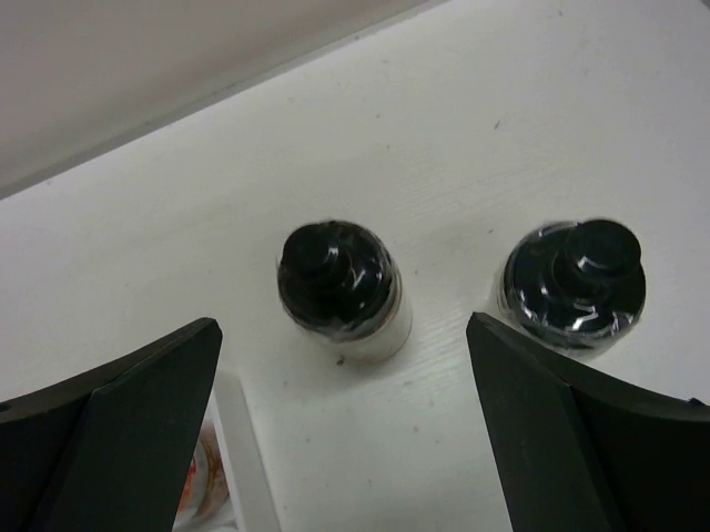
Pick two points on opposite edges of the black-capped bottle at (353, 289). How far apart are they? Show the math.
True span ~ 5.8 cm
Edges: (286, 310), (400, 276)
Span in pixels = sqrt((400 - 286)**2 + (310 - 276)**2) = 119 px
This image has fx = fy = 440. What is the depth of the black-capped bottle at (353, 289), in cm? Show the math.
Depth = focal length * true span / span in pixels = 440 * 5.8 / 119 = 21.4 cm
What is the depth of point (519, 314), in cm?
18.8
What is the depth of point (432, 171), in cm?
33.9
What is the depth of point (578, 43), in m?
0.351
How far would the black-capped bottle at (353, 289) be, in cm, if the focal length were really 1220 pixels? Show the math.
Depth = focal length * true span / span in pixels = 1220 * 5.8 / 119 = 59.5 cm
